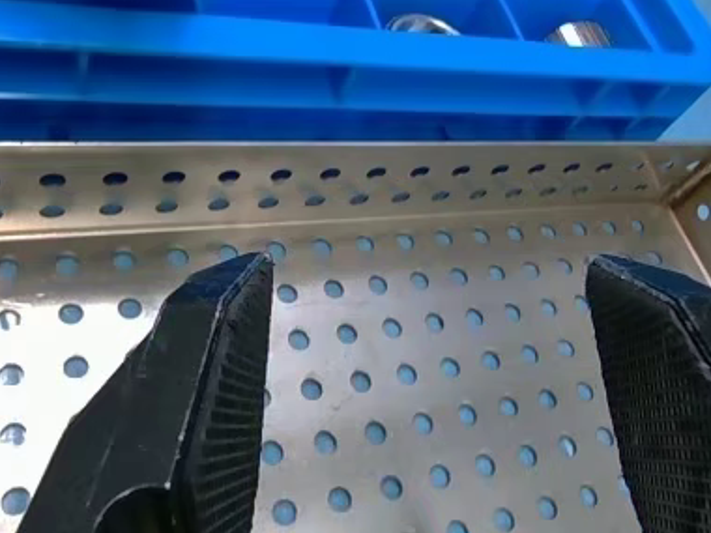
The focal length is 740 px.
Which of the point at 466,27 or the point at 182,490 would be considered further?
the point at 466,27

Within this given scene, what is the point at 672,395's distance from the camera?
7.8 cm

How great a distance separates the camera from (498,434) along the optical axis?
21.9 cm

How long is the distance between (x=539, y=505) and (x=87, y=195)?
0.148 metres

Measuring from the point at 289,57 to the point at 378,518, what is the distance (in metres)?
0.119

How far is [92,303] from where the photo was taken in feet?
0.635

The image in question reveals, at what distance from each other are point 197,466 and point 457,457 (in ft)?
0.508

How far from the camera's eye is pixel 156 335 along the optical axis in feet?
0.246

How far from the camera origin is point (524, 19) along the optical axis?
28.4 centimetres

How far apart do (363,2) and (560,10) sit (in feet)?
0.303

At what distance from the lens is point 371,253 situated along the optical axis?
0.235m

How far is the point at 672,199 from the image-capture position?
0.298 meters

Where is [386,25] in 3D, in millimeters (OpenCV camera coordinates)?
(11, -87, 263)

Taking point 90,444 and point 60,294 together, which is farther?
point 60,294

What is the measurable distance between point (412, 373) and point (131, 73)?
11.3cm

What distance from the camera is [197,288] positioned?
83 millimetres

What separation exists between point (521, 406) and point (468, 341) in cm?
2.4

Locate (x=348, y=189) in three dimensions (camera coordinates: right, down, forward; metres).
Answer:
(-0.002, -0.023, 0.224)

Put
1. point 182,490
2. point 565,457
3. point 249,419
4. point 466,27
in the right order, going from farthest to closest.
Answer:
point 466,27 > point 565,457 > point 249,419 > point 182,490

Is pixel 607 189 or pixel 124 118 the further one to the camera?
pixel 607 189

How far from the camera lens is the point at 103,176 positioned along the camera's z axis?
18.4cm

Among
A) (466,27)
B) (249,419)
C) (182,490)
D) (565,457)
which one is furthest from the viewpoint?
(466,27)

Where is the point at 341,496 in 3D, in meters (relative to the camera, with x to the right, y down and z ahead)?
(-0.003, 0.058, 0.194)
